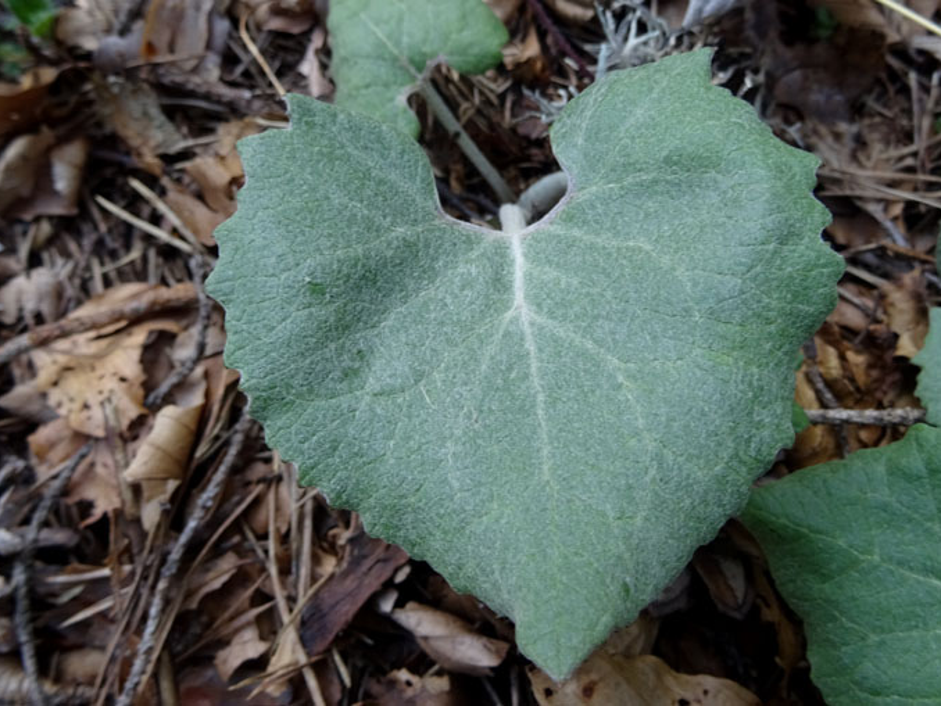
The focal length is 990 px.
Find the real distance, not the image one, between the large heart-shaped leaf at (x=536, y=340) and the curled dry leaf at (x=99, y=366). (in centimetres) About 12.4 cm, straight-line.
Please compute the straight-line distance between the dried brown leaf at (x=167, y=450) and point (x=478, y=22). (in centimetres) Best guess: 12.2 cm.
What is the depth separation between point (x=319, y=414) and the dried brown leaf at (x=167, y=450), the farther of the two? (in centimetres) About 6.0 cm.
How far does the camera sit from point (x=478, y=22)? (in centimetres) Close to 22.7 cm.
